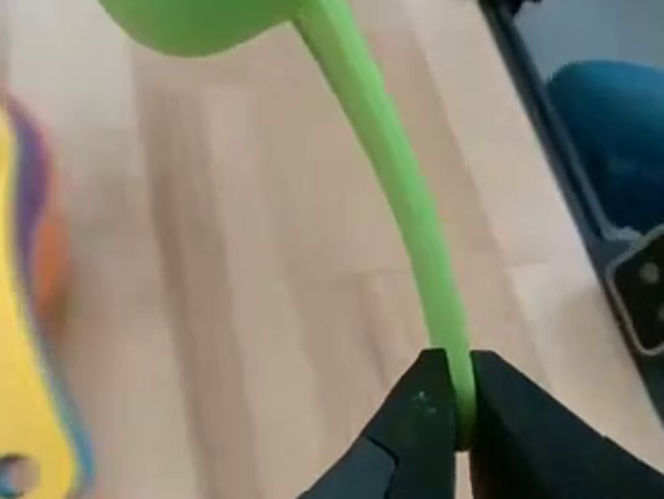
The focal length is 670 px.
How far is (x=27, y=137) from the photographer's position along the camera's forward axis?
201 millimetres

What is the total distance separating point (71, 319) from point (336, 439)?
0.100m

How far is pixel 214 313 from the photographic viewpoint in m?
0.249

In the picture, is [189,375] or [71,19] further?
[71,19]

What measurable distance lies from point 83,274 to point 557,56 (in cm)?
160.3

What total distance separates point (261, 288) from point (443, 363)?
16.7 cm

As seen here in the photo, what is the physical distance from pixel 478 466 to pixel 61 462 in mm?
119

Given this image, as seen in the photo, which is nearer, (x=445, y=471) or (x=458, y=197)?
(x=445, y=471)

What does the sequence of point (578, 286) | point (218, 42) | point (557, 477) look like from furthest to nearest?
1. point (578, 286)
2. point (218, 42)
3. point (557, 477)

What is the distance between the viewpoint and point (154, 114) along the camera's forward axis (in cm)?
28.8

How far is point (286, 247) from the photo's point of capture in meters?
0.269

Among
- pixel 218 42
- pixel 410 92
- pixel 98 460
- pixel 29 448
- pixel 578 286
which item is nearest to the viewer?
pixel 218 42

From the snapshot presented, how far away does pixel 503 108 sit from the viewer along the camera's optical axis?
1.094 feet

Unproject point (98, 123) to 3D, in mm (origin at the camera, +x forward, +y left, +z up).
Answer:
(281, 93, 51)

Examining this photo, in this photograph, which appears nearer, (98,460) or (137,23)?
(137,23)

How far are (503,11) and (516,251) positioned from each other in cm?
16.0

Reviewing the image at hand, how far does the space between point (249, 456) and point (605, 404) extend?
14.3 cm

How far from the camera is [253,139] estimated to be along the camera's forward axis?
29.2cm

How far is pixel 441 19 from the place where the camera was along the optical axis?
1.171 ft

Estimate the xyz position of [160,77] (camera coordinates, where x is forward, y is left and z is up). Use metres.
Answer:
(0.299, 0.073, 0.074)

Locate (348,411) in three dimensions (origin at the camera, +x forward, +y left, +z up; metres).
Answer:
(0.240, -0.006, -0.058)

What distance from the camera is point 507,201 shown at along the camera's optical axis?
0.303 meters

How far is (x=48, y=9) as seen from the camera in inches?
12.00
